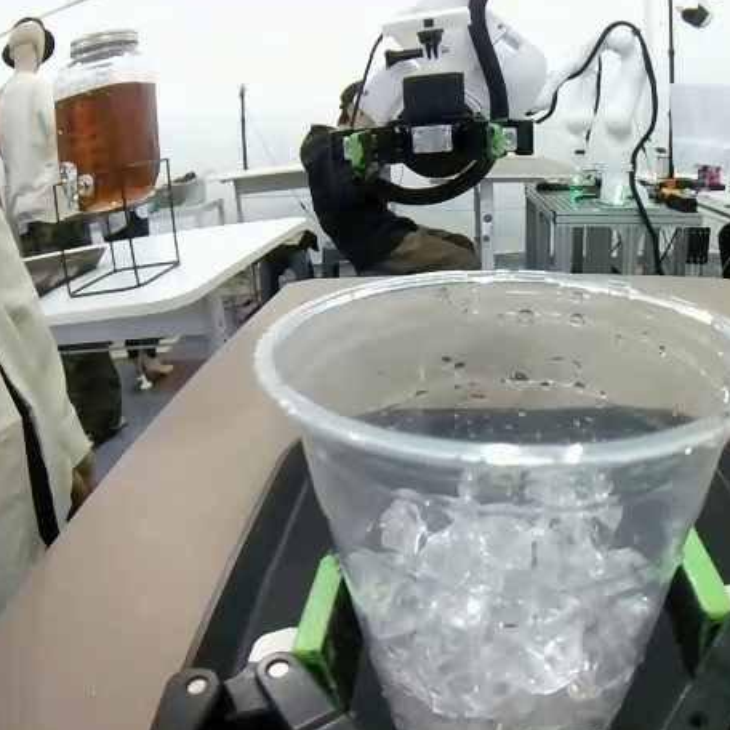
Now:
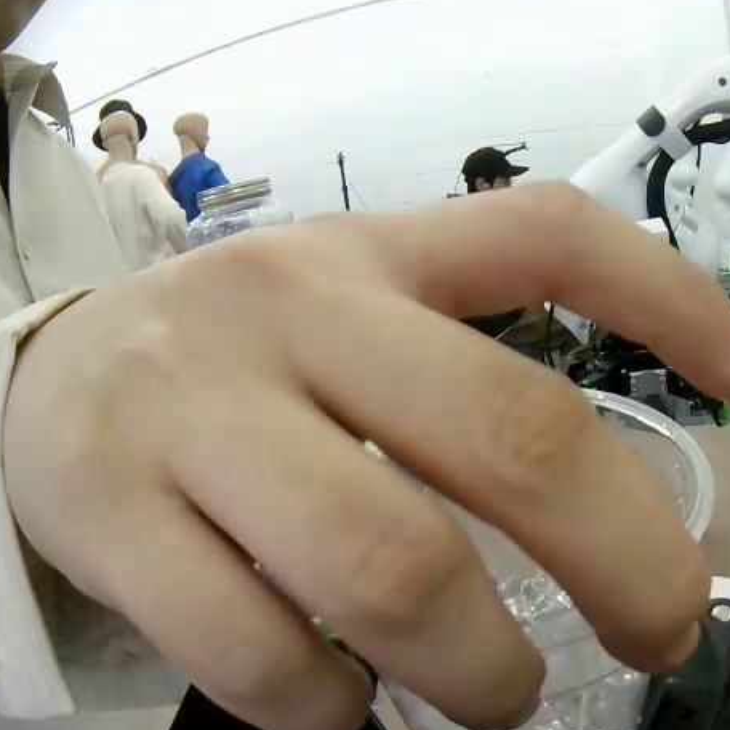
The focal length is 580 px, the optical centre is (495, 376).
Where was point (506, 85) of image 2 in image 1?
hidden
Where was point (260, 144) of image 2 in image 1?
[165, 76]
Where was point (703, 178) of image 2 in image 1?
[598, 120]
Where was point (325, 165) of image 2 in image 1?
[227, 98]
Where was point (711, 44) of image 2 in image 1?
[625, 2]
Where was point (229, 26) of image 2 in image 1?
out of view
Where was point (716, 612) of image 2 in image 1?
on the gripper
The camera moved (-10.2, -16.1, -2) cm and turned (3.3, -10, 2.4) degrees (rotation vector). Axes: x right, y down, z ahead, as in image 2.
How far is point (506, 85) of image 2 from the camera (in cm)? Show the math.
In image 1: hidden, so can't triangulate
Depth by eye ≈ 345.4 cm
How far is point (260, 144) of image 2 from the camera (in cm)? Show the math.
In image 1: (165, 76)
Lens distortion: too large to triangulate
Depth by eye ≈ 371.1 cm
